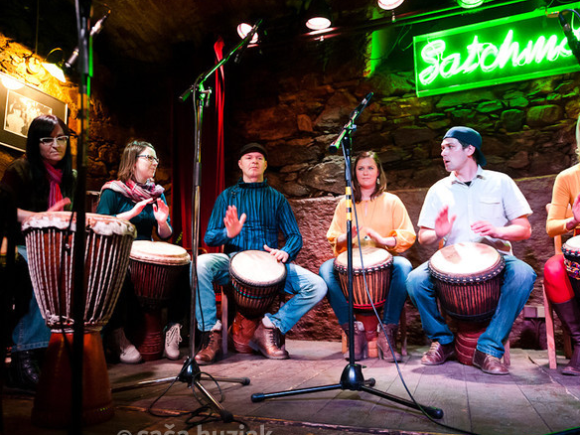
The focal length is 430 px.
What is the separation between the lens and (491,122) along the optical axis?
414cm

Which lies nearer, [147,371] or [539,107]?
[147,371]

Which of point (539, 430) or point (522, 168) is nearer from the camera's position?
point (539, 430)

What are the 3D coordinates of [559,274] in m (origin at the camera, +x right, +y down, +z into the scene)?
(1.70, 0.36, 2.77)

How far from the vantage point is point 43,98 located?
158 inches

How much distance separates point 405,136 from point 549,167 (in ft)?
4.23

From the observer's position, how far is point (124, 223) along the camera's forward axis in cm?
196

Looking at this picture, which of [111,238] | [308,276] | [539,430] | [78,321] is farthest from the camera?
[308,276]

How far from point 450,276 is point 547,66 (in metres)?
2.46

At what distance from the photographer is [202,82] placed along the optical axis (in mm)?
2296

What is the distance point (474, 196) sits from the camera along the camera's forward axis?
3273 millimetres

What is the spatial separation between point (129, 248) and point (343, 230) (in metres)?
2.11

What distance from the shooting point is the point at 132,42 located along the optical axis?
16.1 feet

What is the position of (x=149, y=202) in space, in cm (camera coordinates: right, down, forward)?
(-109, -12, 324)

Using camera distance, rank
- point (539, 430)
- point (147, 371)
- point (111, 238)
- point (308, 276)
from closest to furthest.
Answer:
point (539, 430), point (111, 238), point (147, 371), point (308, 276)

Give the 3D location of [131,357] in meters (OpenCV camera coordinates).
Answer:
(-1.19, 1.05, 3.13)

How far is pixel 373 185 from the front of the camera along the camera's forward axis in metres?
3.78

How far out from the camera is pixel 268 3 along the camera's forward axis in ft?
15.2

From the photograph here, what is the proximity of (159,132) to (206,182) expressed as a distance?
114 cm

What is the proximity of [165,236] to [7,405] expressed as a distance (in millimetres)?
1742

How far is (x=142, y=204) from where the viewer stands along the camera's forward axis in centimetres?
328

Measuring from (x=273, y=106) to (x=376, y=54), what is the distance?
1.25 metres

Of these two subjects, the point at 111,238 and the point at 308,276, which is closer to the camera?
the point at 111,238
